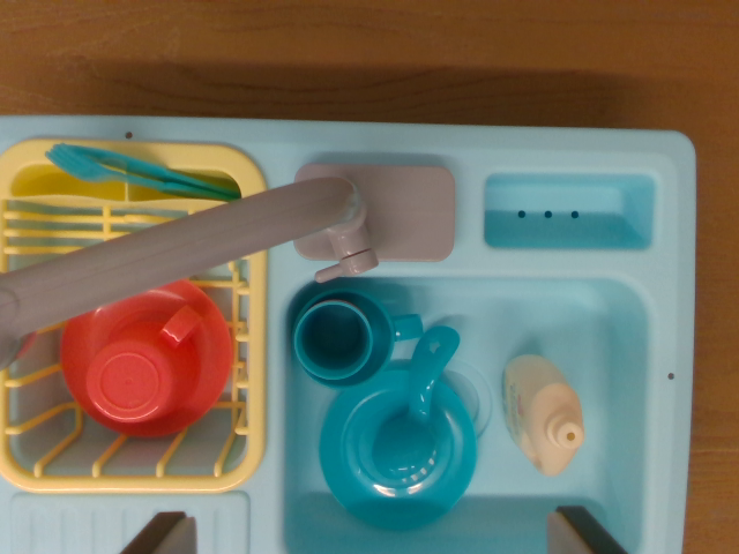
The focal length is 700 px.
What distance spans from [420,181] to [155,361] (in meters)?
0.17

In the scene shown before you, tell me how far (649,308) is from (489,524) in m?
0.17

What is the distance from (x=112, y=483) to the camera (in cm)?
36.6

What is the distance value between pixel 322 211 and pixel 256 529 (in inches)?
8.40

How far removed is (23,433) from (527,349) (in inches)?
11.56

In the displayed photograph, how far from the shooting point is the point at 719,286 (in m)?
0.49

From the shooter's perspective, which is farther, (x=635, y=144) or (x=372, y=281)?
(x=372, y=281)

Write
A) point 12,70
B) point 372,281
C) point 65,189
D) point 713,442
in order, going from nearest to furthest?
1. point 65,189
2. point 372,281
3. point 12,70
4. point 713,442

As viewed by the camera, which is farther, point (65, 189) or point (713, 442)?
point (713, 442)

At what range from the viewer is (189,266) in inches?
9.00

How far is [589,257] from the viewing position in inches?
15.07

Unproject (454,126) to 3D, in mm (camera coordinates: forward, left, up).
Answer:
(381, -43, 85)

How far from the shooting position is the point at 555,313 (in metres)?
0.44

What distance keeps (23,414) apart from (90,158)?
0.479 ft

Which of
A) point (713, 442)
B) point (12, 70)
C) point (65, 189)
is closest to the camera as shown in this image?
point (65, 189)

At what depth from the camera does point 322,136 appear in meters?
0.38

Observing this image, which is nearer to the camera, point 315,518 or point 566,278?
point 566,278

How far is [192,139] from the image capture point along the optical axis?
1.224ft

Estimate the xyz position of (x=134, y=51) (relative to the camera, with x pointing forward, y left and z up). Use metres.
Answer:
(0.467, 0.157, 0.153)

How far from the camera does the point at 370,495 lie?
1.423 ft

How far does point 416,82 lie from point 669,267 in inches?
7.98

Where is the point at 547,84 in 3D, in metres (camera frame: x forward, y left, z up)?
(0.477, -0.117, 0.134)

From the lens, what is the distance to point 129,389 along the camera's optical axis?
1.252 ft
